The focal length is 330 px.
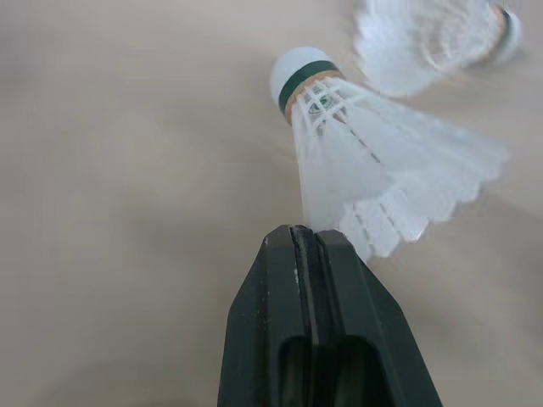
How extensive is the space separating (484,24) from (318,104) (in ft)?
0.411

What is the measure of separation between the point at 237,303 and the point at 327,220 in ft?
0.160

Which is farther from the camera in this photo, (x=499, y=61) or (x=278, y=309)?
(x=499, y=61)

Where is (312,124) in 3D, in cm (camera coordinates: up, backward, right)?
(2.9, -11.7, 1.5)

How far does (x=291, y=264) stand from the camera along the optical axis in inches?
2.69

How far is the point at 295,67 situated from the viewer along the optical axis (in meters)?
0.125

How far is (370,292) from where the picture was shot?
0.214ft

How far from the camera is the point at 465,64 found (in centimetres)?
17.0

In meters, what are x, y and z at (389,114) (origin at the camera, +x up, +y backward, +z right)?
(0.034, -0.121, 0.044)

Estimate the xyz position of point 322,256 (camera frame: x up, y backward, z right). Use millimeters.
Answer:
(-11, -72, 11)

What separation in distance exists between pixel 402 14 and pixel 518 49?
0.067 meters

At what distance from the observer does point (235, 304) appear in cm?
6.5

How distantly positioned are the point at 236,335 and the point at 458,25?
193mm

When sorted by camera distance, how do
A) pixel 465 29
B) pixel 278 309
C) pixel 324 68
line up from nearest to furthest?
1. pixel 278 309
2. pixel 324 68
3. pixel 465 29

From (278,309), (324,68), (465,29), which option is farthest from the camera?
(465,29)

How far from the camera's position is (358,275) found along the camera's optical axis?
0.065 m

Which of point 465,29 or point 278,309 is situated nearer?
point 278,309

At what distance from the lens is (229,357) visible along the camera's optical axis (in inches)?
2.24

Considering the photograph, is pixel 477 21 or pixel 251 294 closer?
pixel 251 294

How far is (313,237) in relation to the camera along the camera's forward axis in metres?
0.079

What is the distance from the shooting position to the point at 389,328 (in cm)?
6.0

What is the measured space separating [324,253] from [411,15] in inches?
6.67

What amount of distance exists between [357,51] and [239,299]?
0.538 feet
